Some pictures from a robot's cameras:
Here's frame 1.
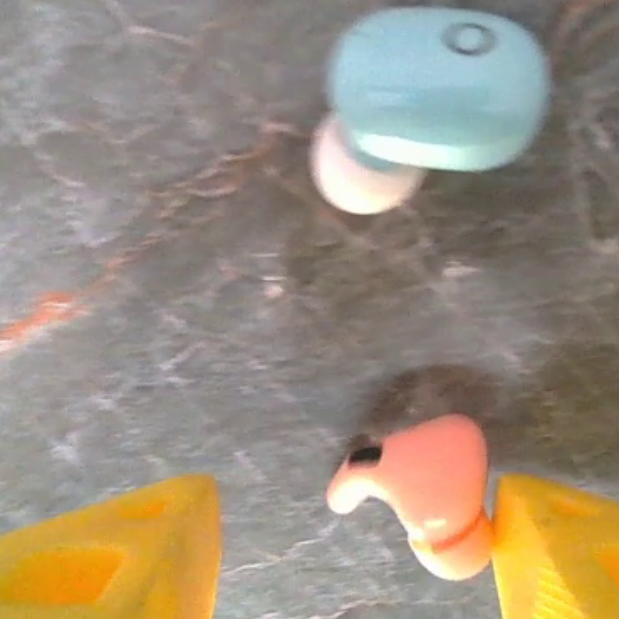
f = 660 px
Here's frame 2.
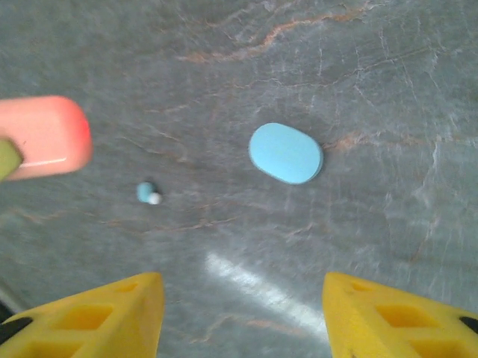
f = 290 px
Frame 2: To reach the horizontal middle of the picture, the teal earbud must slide right.
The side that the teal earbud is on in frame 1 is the right.
